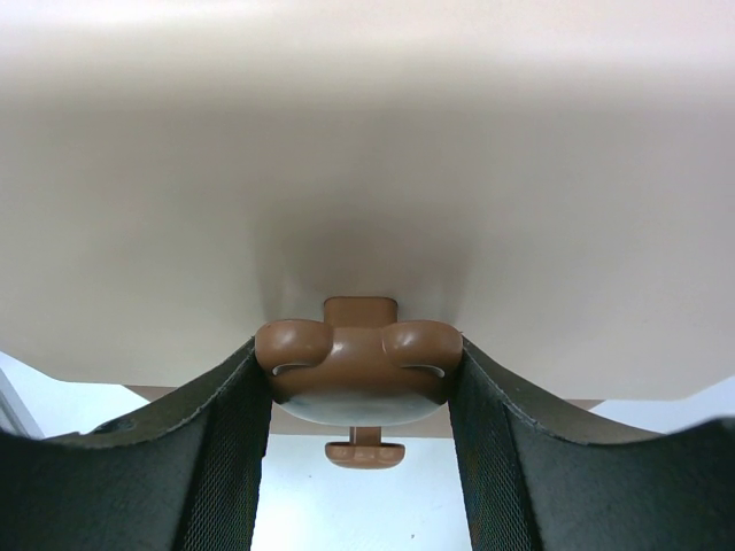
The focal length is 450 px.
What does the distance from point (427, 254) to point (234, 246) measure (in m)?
0.051

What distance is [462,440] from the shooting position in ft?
0.390

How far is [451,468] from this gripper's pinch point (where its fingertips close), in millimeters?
373

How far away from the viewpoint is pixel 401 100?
0.083 meters

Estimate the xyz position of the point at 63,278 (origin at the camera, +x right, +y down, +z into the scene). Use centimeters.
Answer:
(-9.1, 0.0, 13.4)

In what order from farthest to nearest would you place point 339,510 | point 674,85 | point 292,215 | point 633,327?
point 339,510 → point 633,327 → point 292,215 → point 674,85

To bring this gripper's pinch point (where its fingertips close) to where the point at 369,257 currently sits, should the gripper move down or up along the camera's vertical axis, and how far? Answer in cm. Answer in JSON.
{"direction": "up", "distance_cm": 2.6}

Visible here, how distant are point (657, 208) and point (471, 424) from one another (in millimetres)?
68

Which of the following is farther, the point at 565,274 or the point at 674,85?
the point at 565,274

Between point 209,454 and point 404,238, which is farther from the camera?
point 404,238

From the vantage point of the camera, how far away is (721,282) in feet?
0.427

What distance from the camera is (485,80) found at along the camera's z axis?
81 mm

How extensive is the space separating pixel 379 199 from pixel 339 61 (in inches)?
1.31

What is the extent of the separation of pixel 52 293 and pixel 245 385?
0.272 feet

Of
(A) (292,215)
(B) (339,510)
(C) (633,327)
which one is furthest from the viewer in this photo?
(B) (339,510)

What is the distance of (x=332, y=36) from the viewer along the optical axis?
7.6cm

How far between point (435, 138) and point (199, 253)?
0.232 ft

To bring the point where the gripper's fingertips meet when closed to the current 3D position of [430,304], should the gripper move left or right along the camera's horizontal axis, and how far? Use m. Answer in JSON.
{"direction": "right", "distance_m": 0.022}

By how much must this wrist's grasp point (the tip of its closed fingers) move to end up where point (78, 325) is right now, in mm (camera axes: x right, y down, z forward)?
(-101, -3, 11)

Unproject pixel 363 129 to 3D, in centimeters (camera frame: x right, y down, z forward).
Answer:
(0.0, -2.9, 8.8)

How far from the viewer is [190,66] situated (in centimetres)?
7.9

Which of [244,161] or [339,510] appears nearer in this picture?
[244,161]

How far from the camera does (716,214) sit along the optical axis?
4.19 inches

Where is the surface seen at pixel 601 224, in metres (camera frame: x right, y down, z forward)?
(0.058, -0.013, 0.111)

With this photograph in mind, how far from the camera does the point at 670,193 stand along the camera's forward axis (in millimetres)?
101

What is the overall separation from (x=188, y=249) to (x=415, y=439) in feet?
1.357

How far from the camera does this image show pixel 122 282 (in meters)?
0.135
